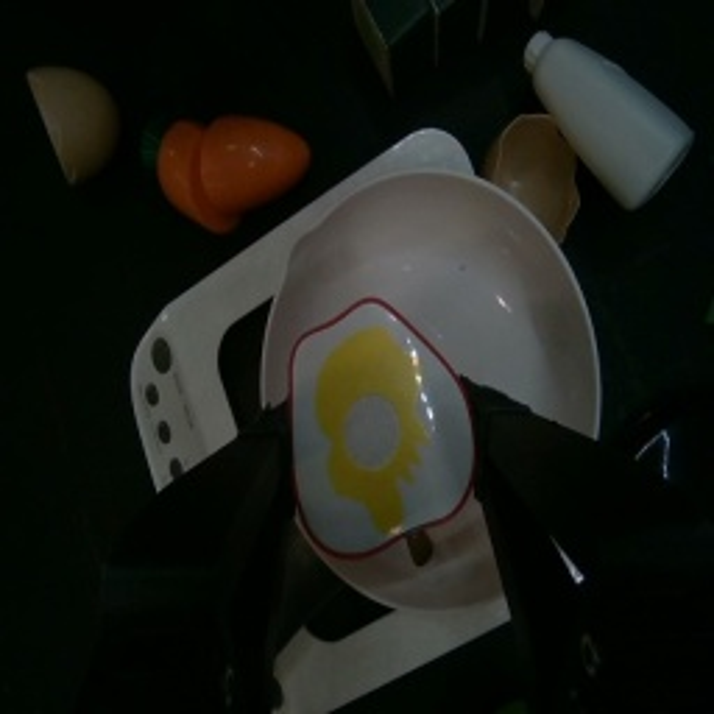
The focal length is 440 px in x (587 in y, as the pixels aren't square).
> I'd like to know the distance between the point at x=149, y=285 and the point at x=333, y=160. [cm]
11.9
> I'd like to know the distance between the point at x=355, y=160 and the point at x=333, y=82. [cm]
3.5
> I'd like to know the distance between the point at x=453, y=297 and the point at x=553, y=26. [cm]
12.7
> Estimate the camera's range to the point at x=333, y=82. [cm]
23.3
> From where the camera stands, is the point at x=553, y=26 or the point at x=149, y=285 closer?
point at x=553, y=26
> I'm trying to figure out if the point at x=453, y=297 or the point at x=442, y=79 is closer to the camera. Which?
point at x=453, y=297
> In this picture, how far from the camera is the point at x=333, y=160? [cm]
23.1
